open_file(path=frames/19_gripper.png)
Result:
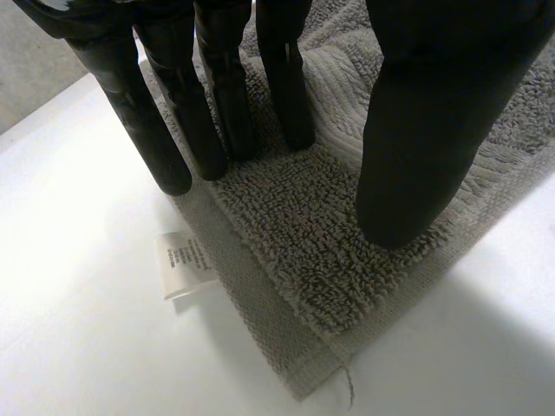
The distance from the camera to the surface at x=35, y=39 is 53.5 centimeters.
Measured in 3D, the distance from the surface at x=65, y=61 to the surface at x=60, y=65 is 1.0 centimeters.
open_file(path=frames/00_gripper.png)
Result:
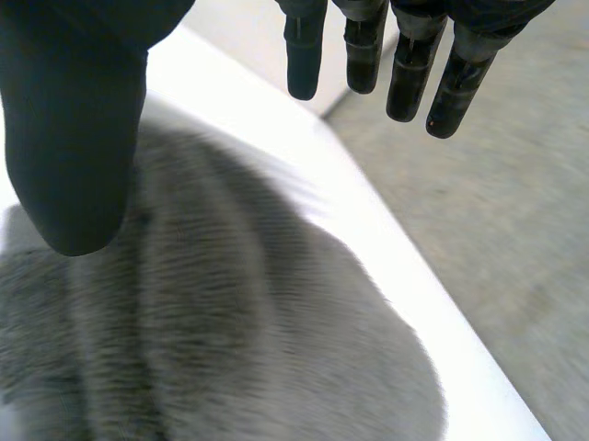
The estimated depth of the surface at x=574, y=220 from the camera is 52.7 centimeters.
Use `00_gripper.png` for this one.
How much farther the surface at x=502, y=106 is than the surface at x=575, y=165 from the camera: 9.0 centimeters.
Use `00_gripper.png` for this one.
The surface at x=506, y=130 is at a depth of 61.9 centimeters.
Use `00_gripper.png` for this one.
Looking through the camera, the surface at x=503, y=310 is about 56.2 centimeters away.
